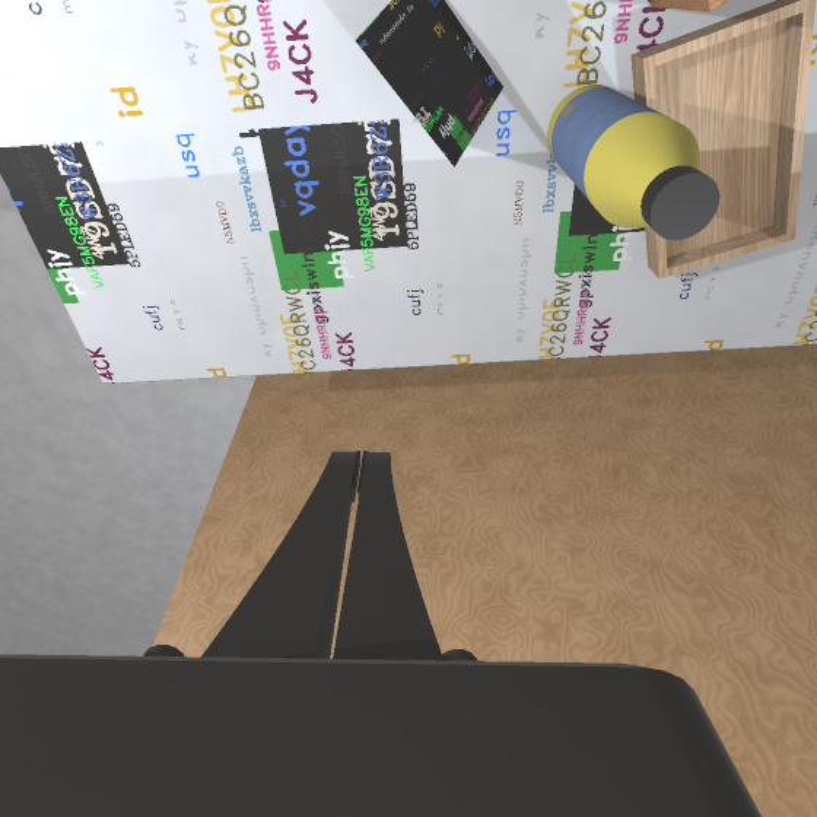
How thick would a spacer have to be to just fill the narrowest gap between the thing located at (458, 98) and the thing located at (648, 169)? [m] 0.039
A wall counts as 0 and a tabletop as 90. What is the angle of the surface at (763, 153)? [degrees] 90
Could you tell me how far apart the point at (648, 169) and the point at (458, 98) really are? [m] 0.136
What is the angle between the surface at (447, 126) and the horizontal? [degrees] 57
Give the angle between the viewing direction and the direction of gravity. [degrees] 37
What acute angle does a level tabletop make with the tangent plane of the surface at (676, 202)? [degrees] 0
